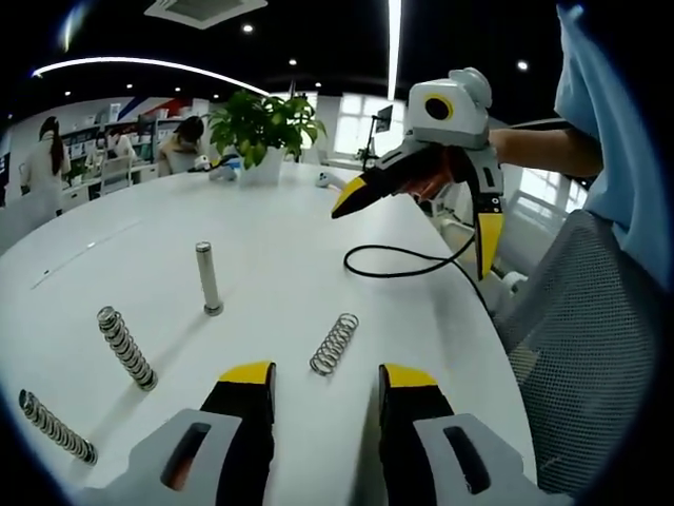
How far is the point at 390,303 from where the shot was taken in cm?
20.4

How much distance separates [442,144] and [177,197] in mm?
600

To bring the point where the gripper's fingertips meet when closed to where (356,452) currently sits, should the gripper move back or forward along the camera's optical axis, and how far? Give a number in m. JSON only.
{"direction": "back", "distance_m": 0.034}

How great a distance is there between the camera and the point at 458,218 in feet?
13.462

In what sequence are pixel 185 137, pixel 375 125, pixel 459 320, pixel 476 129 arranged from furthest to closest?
pixel 375 125
pixel 185 137
pixel 459 320
pixel 476 129

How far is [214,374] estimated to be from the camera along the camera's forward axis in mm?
110

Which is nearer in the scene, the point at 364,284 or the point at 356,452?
the point at 356,452

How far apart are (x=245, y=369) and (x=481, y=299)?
258mm

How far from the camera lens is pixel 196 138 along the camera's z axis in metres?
1.166

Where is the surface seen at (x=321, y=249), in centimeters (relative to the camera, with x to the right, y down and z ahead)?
(-1.3, -1.7, 28.8)

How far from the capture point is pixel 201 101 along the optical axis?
4.238 meters

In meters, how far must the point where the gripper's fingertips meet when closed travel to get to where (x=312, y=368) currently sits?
0.023

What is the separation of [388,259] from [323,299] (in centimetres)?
12.7

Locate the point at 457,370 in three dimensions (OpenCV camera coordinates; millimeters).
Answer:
(95, 81, 134)

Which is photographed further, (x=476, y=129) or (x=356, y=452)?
(x=476, y=129)

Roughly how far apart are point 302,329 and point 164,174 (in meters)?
1.561

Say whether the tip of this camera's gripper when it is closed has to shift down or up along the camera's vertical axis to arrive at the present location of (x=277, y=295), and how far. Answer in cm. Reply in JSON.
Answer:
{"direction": "up", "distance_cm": 2.9}

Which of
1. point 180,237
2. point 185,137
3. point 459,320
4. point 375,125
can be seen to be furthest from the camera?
point 375,125

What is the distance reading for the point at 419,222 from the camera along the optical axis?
1.610 ft

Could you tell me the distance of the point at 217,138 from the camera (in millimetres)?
573

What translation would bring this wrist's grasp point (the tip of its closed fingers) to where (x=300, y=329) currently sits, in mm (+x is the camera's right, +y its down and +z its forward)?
(-27, -8, 45)

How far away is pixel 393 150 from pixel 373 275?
14.2 centimetres

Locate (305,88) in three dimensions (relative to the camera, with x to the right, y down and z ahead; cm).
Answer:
(-64.2, -435.1, 428.7)

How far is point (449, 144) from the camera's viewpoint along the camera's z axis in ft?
0.568

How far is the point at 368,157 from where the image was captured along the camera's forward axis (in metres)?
2.622

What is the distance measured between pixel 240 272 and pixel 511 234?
46.25 inches

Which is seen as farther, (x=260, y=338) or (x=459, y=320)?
(x=459, y=320)
